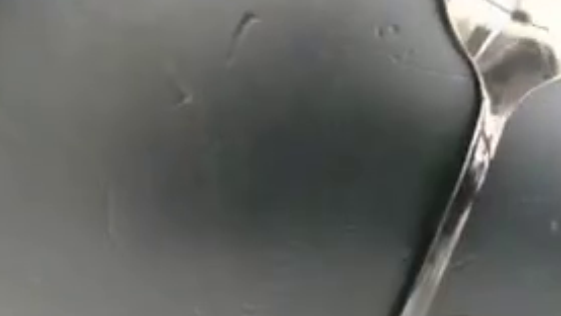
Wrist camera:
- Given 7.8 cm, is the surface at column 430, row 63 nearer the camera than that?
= No.
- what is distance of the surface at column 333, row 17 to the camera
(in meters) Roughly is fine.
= 0.14
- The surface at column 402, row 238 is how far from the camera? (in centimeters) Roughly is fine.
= 15
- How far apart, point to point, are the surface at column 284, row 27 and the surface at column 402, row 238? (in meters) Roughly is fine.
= 0.05
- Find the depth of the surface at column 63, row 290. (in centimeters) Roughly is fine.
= 15
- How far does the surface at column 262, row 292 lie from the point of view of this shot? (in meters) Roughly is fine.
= 0.15
